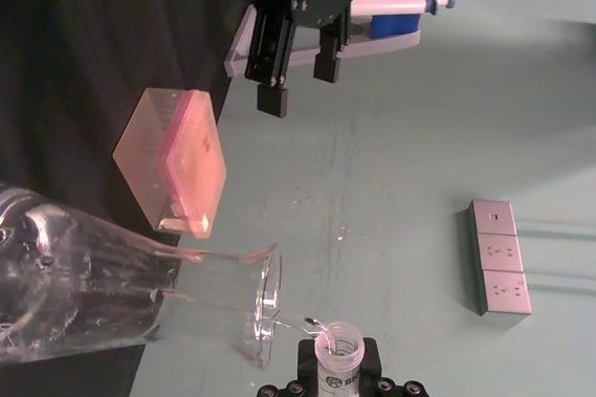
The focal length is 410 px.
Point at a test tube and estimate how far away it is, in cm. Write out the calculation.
Position in the image: (339, 345)
Edge pixels: (317, 378), (358, 378)
Span in pixels = 358 - 317 = 41 px
Actual span ≈ 1.5 cm
Distance = focal length * actual span / span in pixels = 410 * 1.5 / 41 = 15.0 cm
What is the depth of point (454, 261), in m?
0.843
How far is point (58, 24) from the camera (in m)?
0.238
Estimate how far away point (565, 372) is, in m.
0.737
